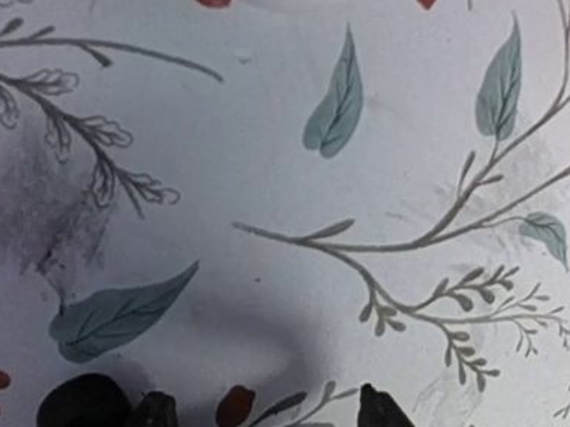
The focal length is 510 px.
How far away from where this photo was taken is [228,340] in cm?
10.1

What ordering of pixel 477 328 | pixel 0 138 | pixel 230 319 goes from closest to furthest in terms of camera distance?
pixel 0 138, pixel 230 319, pixel 477 328

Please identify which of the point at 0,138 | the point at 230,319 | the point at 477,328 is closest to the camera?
the point at 0,138

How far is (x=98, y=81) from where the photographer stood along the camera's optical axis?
8.5 cm

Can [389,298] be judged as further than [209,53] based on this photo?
Yes

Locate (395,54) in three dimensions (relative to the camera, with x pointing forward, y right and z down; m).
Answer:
(0.103, 0.024, -0.033)

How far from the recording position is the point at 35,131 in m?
0.08

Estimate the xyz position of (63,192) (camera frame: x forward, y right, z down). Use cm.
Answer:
(8.6, -4.0, -0.3)

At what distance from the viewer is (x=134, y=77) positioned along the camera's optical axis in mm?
87

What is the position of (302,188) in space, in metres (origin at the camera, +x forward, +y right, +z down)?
(0.101, 0.003, -0.005)

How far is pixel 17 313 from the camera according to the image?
8.7cm

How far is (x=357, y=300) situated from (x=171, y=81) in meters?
0.06

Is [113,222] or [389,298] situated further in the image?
[389,298]

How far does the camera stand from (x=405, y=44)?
0.341 feet

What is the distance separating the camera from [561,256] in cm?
13.1

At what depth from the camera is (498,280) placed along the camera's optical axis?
12.3 centimetres

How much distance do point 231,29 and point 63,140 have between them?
37 mm

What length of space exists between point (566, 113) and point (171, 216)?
0.347 feet

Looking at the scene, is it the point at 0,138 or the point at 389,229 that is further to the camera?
the point at 389,229

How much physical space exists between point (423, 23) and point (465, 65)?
0.01m

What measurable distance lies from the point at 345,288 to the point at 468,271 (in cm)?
3.4

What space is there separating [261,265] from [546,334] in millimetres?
91

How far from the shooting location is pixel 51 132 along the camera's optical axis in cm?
8.4
